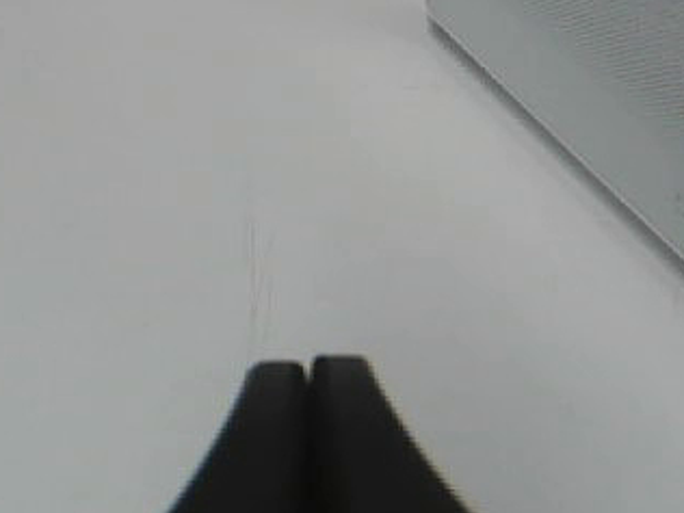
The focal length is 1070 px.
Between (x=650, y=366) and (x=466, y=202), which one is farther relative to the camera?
(x=466, y=202)

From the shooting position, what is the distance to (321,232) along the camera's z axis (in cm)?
45.3

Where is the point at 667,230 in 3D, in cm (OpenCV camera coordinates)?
(13.0, -1.1, 43.1)

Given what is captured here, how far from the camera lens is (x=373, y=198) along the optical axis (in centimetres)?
46.4

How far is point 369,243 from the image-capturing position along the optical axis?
44.9cm

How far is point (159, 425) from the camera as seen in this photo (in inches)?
15.68

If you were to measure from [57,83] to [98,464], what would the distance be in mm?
212

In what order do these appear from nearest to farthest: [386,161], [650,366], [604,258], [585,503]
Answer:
[585,503] < [650,366] < [604,258] < [386,161]

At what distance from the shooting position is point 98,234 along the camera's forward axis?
45.6 centimetres

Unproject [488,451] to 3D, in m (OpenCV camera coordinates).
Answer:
(0.052, 0.069, 0.388)

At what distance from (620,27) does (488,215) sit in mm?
99

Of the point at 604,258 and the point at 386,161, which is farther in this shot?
the point at 386,161

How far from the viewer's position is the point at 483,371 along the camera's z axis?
1.341 feet

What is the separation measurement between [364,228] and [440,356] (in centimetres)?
7.0

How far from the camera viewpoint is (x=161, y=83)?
515 mm

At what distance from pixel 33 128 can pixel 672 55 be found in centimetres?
28.9

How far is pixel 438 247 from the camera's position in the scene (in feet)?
1.46

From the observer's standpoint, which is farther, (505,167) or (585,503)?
(505,167)

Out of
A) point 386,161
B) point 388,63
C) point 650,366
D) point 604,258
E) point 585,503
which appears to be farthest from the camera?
point 388,63

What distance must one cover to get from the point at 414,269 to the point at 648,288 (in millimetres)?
92

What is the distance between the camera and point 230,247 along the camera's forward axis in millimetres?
450

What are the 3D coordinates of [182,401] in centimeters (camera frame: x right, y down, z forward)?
(-6.0, 5.4, 40.4)

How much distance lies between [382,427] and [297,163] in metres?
0.38
